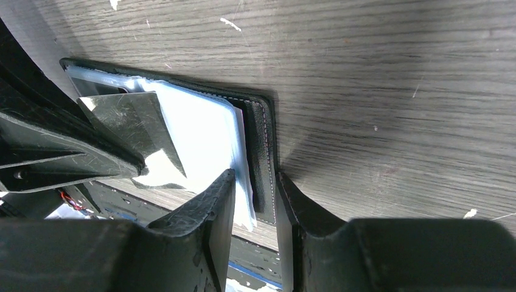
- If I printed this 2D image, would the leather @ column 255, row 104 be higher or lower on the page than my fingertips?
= higher
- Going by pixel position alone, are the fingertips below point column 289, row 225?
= no
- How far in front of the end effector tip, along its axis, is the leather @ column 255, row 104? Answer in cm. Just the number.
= 1.0
